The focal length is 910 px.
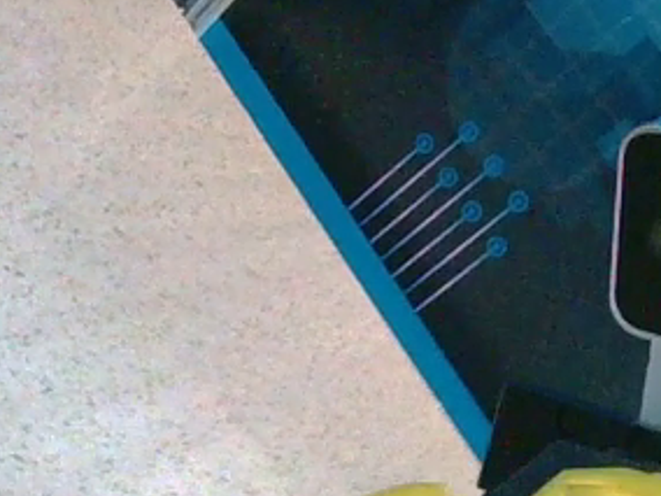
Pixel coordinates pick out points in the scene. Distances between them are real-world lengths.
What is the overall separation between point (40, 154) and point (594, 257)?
16.11 inches

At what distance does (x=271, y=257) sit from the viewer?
68.6 centimetres

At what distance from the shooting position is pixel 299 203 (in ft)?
2.491

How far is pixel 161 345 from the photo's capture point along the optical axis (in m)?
0.556

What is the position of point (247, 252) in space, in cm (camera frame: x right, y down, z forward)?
(-5.7, 0.3, 67.0)

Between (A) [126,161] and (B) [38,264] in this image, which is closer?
(B) [38,264]

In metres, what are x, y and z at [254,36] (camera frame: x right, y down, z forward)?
(-0.069, -0.200, 0.868)

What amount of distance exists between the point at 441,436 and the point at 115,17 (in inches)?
16.24

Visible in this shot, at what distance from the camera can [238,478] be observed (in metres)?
0.530

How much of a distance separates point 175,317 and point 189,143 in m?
0.174

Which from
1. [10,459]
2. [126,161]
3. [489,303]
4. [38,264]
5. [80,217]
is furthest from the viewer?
[489,303]

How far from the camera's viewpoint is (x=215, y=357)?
0.581 m

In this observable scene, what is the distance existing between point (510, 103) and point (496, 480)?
587 mm

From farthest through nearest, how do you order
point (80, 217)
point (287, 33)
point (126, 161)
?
point (287, 33) → point (126, 161) → point (80, 217)

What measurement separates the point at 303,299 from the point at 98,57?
0.760ft

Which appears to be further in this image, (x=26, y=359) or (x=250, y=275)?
(x=250, y=275)

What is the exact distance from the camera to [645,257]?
16.6 cm

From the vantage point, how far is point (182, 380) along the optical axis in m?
0.550

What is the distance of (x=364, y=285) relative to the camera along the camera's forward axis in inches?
30.76

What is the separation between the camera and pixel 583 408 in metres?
0.179

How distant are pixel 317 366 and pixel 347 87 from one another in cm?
28.8

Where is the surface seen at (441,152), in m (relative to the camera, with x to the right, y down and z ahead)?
(0.095, -0.082, 0.774)

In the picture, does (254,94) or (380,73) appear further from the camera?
(254,94)
